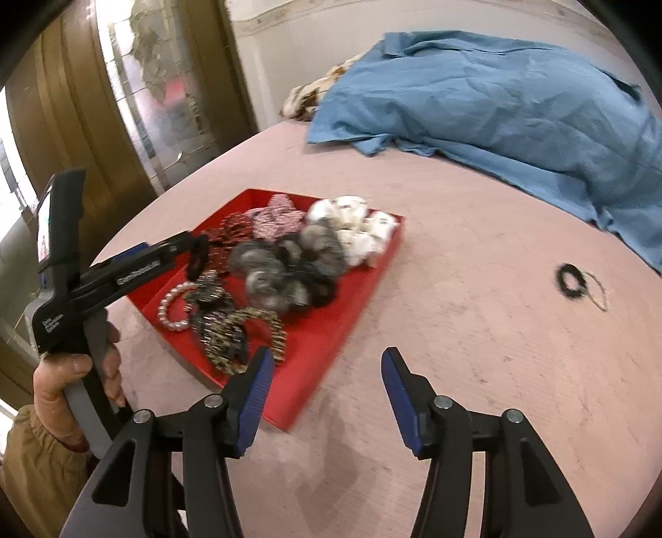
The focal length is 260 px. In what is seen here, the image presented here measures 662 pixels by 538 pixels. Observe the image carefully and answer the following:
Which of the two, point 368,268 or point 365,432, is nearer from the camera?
point 365,432

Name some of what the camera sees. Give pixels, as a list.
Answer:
- leopard print hair tie (248, 331)
- small black ring (571, 282)

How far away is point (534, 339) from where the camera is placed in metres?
0.178

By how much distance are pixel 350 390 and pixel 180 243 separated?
193mm

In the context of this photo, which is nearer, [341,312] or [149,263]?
[149,263]

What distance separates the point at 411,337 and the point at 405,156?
0.413m

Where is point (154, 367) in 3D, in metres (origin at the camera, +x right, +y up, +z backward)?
(-0.177, -0.084, -0.207)

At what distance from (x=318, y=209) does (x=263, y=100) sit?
1.123 meters

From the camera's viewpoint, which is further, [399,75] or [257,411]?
[399,75]

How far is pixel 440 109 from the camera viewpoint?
1.273 ft

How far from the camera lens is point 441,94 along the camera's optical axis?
37.7cm

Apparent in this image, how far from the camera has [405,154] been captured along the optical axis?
1.531 ft

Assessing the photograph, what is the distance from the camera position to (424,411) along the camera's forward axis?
0.232 ft

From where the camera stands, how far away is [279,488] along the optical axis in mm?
133

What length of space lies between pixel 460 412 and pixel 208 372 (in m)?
0.197

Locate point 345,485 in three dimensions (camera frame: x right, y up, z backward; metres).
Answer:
(0.012, -0.134, -0.131)

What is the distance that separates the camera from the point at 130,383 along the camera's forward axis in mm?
200

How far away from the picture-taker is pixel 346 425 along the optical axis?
0.161 metres
